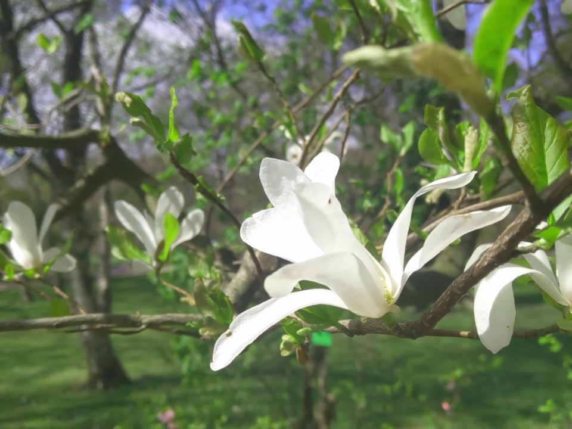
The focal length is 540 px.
- For a two-finger grasp, how wide is the green leaf seen at (538, 141), in mm?
- about 22 millimetres
- Check the length of the white magnolia flower seen at (332, 249). [mm]
- about 124 millimetres
- Quick one: depth of the white magnolia flower seen at (332, 249), in mm?
- about 212 millimetres
